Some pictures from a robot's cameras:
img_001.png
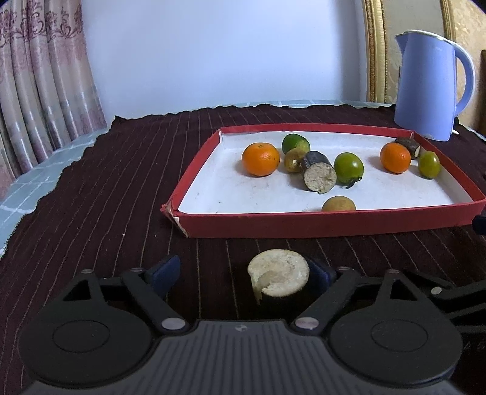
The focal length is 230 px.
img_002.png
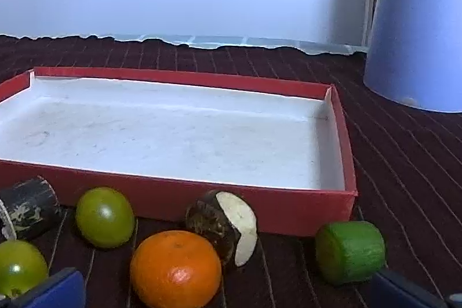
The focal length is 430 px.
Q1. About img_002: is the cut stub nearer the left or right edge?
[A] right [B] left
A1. [B]

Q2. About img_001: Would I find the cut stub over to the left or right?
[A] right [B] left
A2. [A]

